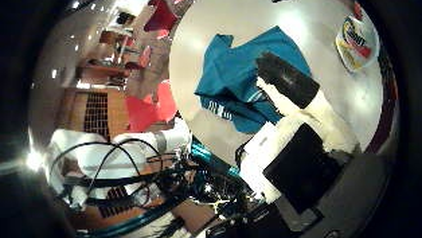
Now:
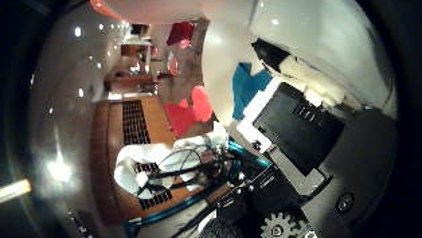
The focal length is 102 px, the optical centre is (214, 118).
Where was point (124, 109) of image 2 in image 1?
[89, 101]
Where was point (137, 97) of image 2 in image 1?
[104, 89]
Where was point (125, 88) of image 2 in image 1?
[95, 77]
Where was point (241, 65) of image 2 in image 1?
[219, 36]
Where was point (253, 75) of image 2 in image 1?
[234, 49]
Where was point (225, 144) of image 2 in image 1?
[186, 148]
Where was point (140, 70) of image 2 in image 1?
[113, 61]
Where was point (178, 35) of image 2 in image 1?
[157, 23]
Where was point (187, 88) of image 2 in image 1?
[156, 84]
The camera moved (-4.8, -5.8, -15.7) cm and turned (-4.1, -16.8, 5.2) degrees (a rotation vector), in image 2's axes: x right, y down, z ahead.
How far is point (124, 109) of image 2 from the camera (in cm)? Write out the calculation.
In image 1: (89, 101)
Lens distortion: too large to triangulate
Depth by eye ≈ 299.0 cm
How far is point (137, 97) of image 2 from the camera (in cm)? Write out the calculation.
In image 1: (104, 89)
Lens distortion: too large to triangulate
Depth by eye ≈ 356.3 cm
